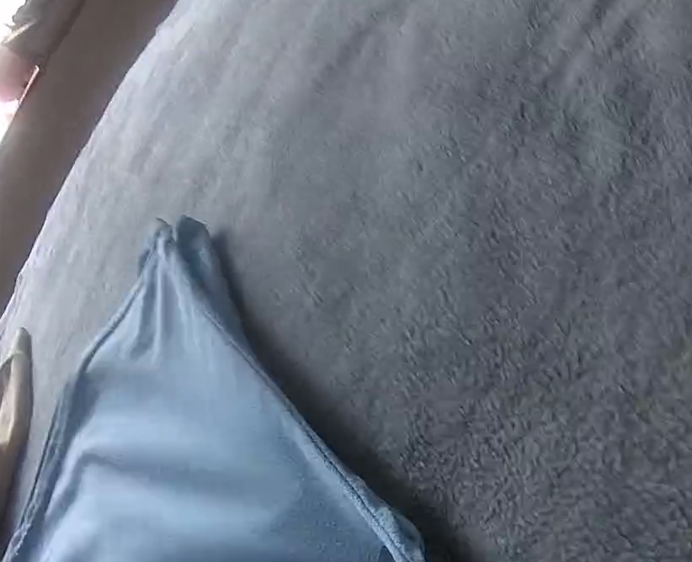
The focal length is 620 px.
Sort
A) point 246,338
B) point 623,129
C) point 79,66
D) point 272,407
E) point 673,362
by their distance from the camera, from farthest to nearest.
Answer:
1. point 79,66
2. point 246,338
3. point 272,407
4. point 623,129
5. point 673,362

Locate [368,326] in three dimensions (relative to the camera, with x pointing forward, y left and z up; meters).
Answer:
(0.186, -0.007, -0.013)

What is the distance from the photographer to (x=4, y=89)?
1723 mm

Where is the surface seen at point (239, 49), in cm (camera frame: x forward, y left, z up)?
(42.4, 7.7, 16.7)

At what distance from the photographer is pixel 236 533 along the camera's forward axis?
0.170m

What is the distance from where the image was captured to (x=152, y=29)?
1.469 meters

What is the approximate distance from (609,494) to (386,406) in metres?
0.070

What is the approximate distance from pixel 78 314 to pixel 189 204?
0.625ft

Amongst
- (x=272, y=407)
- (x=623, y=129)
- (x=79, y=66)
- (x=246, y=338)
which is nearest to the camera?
(x=623, y=129)

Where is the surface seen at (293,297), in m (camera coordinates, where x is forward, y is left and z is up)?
(0.225, 0.019, -0.006)

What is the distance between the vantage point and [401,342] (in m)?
0.172

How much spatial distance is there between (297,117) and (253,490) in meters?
0.177

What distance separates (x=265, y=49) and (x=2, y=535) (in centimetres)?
45.1

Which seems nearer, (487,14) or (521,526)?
(521,526)

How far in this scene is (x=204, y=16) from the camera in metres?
0.578

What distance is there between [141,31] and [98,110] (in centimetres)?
22.7

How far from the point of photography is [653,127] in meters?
0.136

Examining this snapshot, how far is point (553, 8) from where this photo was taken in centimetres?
18.3

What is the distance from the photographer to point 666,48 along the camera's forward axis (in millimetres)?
141

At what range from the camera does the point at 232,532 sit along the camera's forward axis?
17.2cm

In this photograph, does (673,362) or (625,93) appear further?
(625,93)

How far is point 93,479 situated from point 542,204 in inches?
9.38

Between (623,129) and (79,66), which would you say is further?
(79,66)
